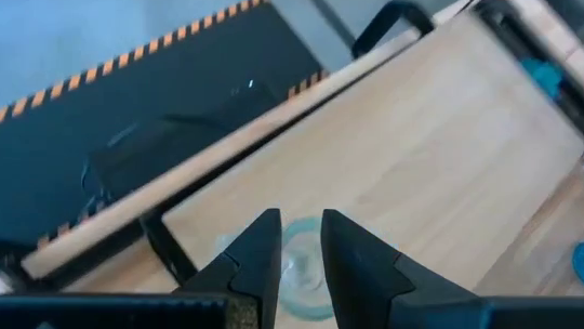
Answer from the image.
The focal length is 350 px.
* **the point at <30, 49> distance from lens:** 1218 mm
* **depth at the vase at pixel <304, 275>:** 254 mm
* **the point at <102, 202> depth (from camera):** 738 mm
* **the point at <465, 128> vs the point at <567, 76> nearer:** the point at <465, 128>
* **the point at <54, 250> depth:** 332 mm
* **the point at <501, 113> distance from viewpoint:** 365 mm
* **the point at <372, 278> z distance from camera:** 68 mm
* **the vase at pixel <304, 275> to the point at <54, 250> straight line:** 256 mm
